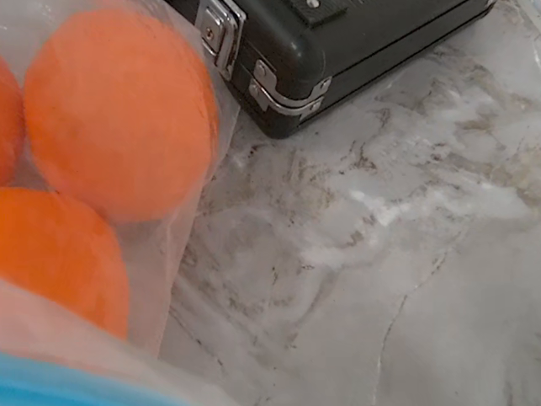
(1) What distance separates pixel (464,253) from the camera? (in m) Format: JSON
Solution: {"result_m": 0.296}
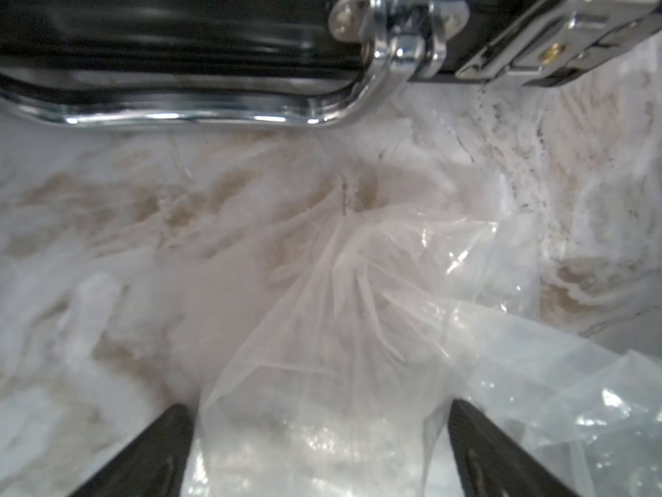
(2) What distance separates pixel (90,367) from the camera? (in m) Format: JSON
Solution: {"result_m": 0.085}
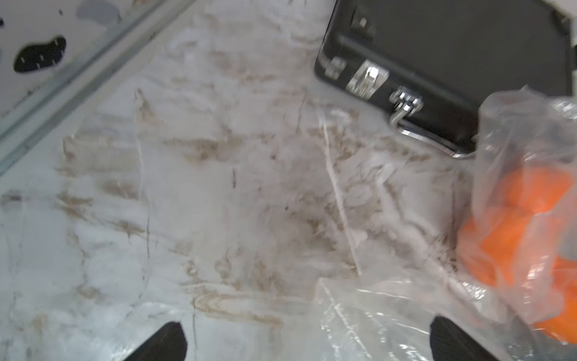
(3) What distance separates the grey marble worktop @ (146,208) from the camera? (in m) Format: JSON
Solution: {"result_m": 0.209}
